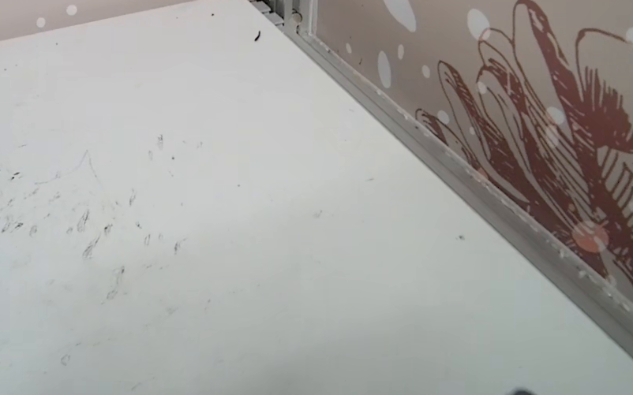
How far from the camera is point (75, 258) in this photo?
0.258 metres

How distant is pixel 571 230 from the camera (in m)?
0.346

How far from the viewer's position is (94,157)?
0.312 meters

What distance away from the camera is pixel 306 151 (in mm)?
329

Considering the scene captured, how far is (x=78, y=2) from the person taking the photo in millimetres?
441

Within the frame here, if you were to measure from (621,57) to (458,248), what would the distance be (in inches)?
4.57

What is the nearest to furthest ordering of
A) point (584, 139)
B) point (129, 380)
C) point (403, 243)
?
1. point (129, 380)
2. point (403, 243)
3. point (584, 139)

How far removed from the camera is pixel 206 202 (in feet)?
0.964

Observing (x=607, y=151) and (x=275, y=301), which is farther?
(x=607, y=151)

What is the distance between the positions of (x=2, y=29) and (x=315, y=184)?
12.67 inches

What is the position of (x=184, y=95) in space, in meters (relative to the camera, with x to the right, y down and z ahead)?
(-0.096, -0.069, 0.366)

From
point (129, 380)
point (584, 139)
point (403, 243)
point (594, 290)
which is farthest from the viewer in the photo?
point (594, 290)

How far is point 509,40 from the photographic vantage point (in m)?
0.328

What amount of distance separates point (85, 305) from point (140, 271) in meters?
0.029

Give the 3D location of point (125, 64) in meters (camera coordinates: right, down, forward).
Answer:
(-0.151, -0.098, 0.392)

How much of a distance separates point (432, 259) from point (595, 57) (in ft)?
0.416

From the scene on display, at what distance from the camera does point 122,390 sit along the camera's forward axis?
217 mm

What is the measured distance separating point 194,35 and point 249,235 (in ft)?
0.717

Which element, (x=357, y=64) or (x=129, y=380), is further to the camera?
(x=357, y=64)

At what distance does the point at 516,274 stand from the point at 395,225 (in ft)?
0.192

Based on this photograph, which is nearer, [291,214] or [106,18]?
[291,214]

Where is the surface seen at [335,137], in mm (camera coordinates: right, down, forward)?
(10, -37, 341)

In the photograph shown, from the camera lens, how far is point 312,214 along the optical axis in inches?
11.56
